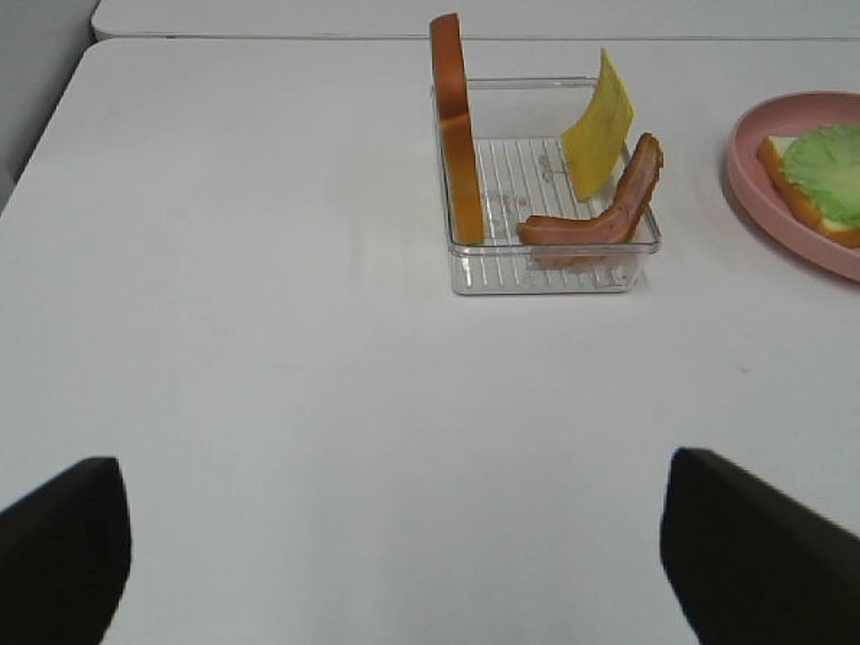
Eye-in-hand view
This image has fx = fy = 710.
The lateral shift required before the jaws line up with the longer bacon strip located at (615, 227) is 16 centimetres to the right.
